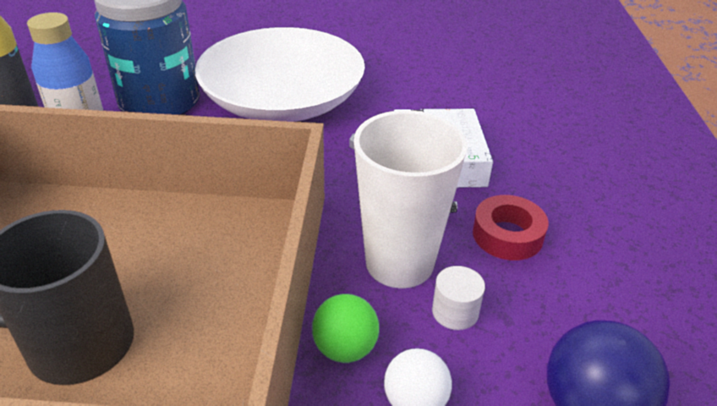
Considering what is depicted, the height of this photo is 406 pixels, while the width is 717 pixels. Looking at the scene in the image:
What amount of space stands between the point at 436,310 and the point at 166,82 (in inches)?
13.26

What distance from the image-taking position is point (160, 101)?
60.9cm

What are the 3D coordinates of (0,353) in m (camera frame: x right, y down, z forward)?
(-0.231, 0.097, 0.415)

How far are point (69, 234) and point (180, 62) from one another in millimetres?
249

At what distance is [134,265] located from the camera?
0.477m

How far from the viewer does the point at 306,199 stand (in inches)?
16.82

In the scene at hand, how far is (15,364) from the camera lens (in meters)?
0.409

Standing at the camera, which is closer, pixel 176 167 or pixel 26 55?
pixel 176 167

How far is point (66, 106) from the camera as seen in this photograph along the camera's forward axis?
0.541 m

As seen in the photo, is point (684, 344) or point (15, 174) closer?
point (684, 344)

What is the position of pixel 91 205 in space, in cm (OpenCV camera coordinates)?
(-21.8, 0.2, 52.7)

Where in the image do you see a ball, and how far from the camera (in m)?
[345,328], 0.392 m

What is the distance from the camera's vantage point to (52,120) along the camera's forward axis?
1.650 ft

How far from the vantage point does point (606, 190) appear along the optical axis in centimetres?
56.1

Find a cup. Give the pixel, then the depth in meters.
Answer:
(406, 199), 0.403 meters

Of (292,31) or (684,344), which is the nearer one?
(684,344)

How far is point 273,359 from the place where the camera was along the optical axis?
33.0 cm

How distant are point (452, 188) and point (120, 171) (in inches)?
11.11

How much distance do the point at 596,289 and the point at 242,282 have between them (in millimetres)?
258
